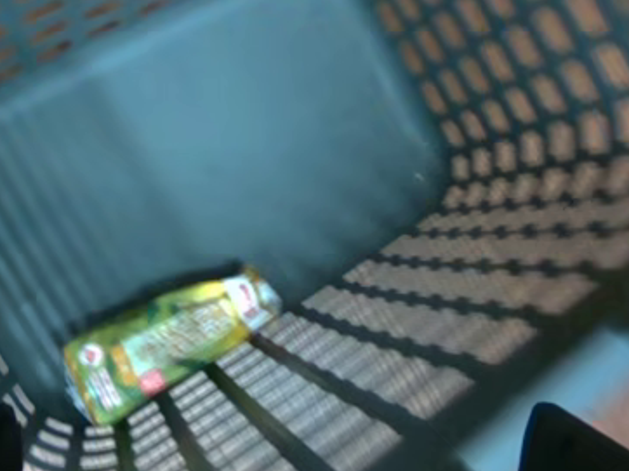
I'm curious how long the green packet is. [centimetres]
13.6 cm.
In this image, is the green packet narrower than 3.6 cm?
Nope.
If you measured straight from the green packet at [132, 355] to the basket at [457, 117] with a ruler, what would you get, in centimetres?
29.0 cm.
